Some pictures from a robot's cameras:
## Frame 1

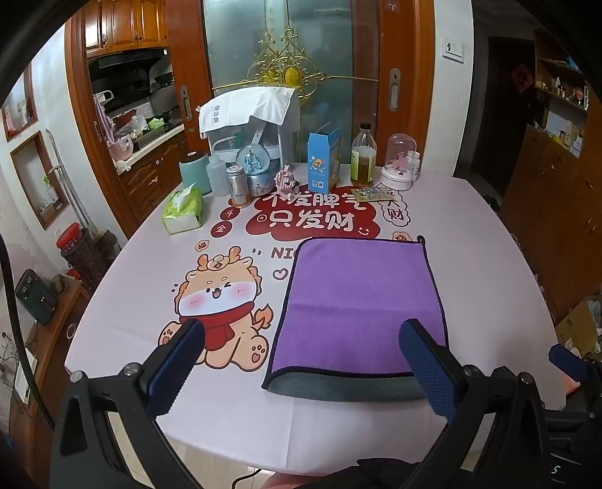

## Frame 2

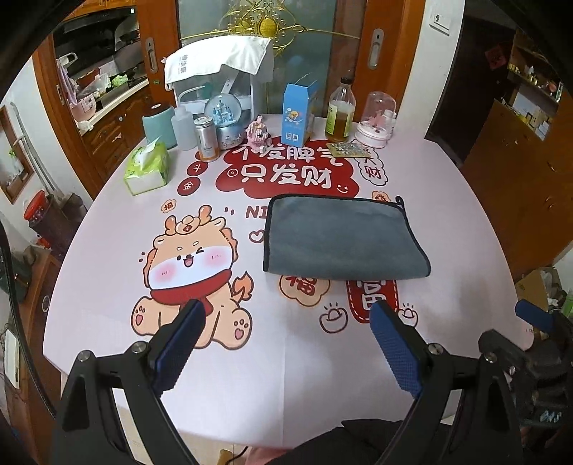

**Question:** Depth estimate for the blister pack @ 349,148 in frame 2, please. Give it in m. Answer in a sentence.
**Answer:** The scene depth at the blister pack @ 349,148 in frame 2 is 0.562 metres.

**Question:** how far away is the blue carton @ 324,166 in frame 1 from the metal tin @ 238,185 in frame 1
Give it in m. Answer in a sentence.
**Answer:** The 3D distance between the metal tin @ 238,185 in frame 1 and the blue carton @ 324,166 in frame 1 comes to 0.235 metres.

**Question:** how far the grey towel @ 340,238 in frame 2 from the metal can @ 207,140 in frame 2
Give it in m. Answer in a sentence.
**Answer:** Going straight from the grey towel @ 340,238 in frame 2 to the metal can @ 207,140 in frame 2 covers 0.381 metres.

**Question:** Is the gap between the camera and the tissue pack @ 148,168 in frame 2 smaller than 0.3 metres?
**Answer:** nope

